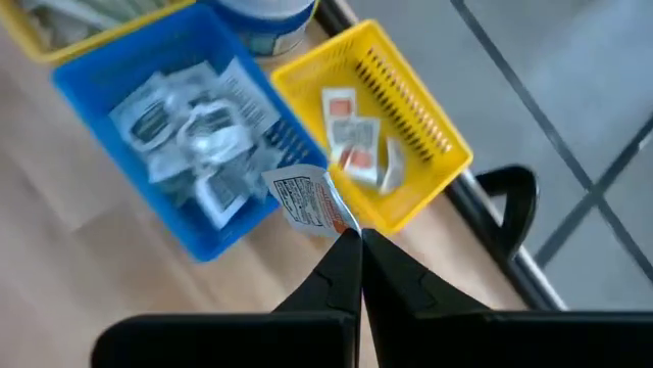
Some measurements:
Between the small packet at (220, 202) and the white packet at (395, 173), which has the smaller pixel column number, counting from the image's left edge: the small packet at (220, 202) or the white packet at (395, 173)?

the small packet

If the image were mirrored left-to-right, which side would the white packet at (395, 173) be on relative to the small packet at (220, 202), left or right?

left

